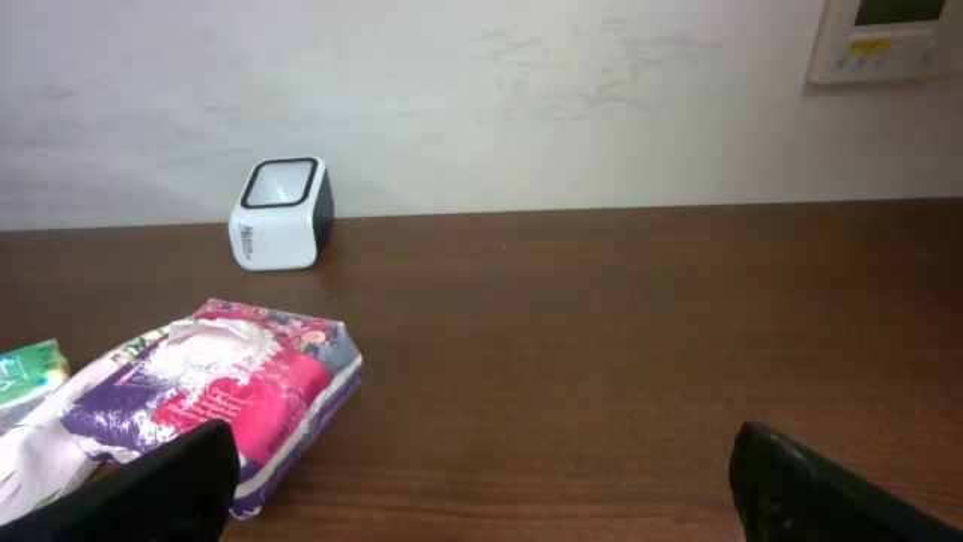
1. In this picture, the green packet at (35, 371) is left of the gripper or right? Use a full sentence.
The side of the gripper that the green packet at (35, 371) is on is the left.
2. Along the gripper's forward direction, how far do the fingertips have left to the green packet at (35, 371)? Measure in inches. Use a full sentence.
The along-axis distance from the fingertips to the green packet at (35, 371) works out to 7.6 inches.
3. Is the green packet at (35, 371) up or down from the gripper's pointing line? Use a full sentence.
In the gripper's own frame, the vertical direction toward the green packet at (35, 371) is down.
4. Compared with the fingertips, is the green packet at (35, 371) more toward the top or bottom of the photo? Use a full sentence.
The green packet at (35, 371) is closer to the top edge than the fingertips.
